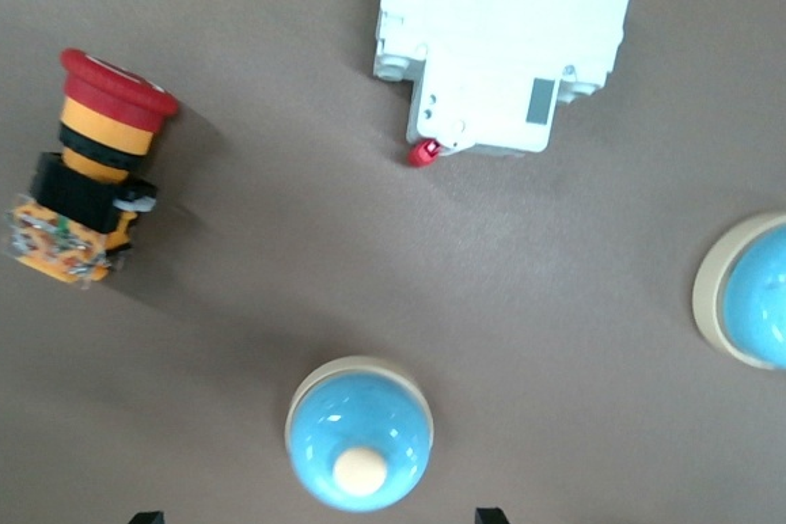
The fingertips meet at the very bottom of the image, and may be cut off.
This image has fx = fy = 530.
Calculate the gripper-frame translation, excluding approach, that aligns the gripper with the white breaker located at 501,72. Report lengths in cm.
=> To face the white breaker located at 501,72 head-on, the hand should translate 5.9 centimetres right and 14.1 centimetres up.
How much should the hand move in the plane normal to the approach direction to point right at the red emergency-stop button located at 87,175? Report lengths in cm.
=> The in-plane displacement from the gripper axis to the red emergency-stop button located at 87,175 amounts to 8.3 centimetres left and 11.0 centimetres up.
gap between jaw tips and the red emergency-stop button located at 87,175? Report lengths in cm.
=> From the fingertips, the distance to the red emergency-stop button located at 87,175 comes to 14.2 centimetres.
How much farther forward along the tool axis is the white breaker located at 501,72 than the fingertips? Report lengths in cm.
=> The white breaker located at 501,72 lies ahead of the gripper tips, along the gripper axis, by 2.1 centimetres.
